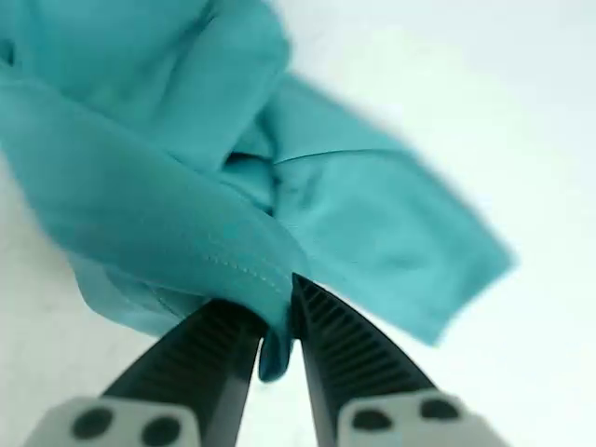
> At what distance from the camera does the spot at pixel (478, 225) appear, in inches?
Maybe 9.4 inches.
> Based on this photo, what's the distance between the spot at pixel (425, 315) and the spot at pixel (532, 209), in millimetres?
roughly 97 millimetres
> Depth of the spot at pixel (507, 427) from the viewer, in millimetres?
Looks like 252 millimetres.
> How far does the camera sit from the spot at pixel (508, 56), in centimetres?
Estimated at 25.4 centimetres.
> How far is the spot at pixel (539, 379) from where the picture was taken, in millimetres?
Somewhere near 257 millimetres.
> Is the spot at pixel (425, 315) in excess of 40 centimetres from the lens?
nope
